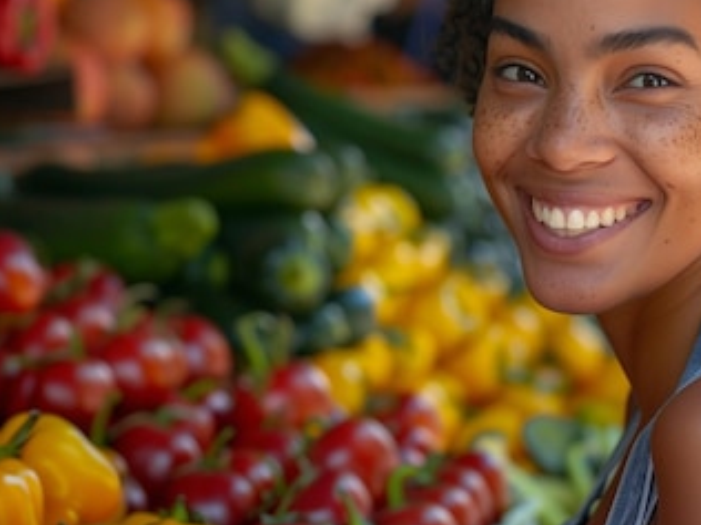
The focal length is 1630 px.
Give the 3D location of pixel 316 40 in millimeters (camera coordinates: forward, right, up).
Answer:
(6814, -143, 925)

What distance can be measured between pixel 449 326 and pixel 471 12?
6.92ft

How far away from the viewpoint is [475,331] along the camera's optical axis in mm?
4356

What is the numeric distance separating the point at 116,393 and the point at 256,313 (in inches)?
43.9

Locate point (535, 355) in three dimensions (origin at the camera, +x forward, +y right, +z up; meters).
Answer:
(4.45, 0.51, -0.25)

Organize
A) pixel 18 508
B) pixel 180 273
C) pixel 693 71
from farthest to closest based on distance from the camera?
pixel 180 273, pixel 18 508, pixel 693 71

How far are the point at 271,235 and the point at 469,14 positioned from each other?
5.80 ft

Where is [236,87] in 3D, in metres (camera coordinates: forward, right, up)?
(5.75, -0.40, 0.61)

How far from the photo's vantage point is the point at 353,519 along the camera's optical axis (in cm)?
248

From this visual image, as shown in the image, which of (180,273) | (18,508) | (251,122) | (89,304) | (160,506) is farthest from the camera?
(251,122)

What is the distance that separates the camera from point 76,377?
109 inches

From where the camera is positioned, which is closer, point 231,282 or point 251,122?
point 231,282

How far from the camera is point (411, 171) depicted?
17.4 ft

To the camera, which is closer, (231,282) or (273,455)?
(273,455)

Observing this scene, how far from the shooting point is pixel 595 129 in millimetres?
1775

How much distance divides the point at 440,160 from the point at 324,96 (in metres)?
0.52

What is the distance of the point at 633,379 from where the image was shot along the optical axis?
2074mm

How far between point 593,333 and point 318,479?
1.99 metres

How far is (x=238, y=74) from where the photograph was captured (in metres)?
5.76

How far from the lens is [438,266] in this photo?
4679mm

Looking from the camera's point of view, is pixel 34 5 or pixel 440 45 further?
pixel 34 5

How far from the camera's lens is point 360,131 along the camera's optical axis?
546 cm

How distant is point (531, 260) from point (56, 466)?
80 cm
